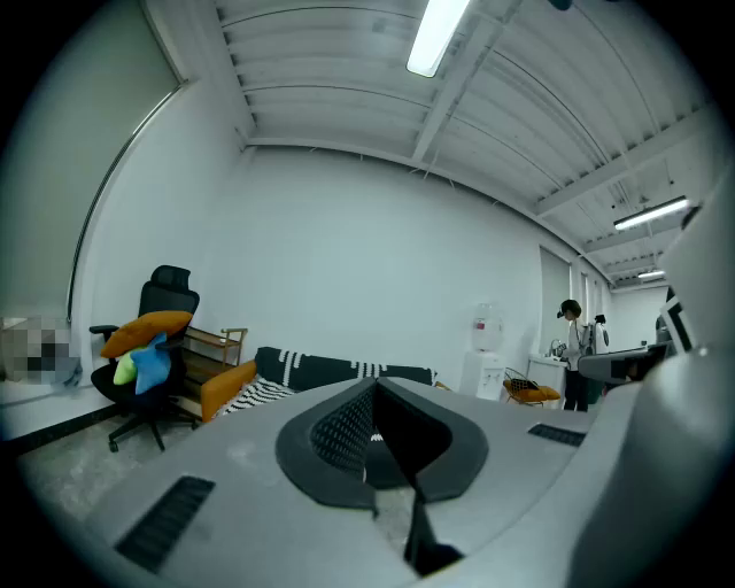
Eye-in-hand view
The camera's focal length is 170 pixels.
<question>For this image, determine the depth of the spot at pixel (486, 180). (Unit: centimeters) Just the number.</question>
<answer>161</answer>
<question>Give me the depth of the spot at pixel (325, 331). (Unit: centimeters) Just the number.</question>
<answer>139</answer>
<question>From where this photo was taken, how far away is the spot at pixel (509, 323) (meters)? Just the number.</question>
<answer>1.66</answer>
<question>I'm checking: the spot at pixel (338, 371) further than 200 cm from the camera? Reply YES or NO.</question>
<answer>NO</answer>
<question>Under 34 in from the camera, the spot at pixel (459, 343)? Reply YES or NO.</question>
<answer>NO</answer>
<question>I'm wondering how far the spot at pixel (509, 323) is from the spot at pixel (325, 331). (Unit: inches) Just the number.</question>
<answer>78</answer>
